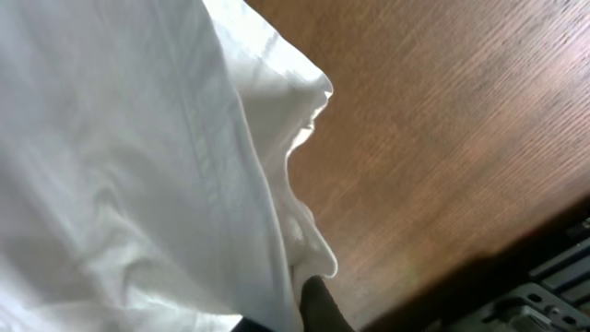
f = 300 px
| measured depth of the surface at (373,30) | 17.3 cm |
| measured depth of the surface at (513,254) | 23.2 cm |
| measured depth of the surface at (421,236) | 23.9 cm |
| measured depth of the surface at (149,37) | 18.4 cm |
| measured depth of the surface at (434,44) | 17.1 cm |
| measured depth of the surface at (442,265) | 25.1 cm |
